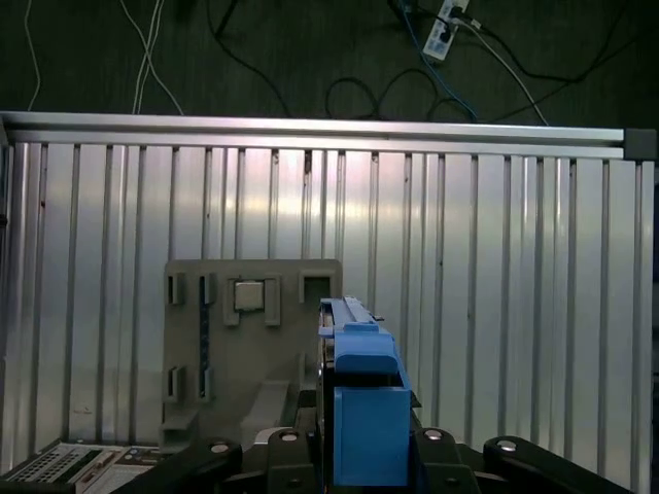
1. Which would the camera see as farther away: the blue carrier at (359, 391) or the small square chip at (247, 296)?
the small square chip
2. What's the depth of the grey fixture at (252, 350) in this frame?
18.7 in
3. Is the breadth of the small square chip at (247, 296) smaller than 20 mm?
no
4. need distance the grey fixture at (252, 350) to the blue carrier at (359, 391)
15.1 in
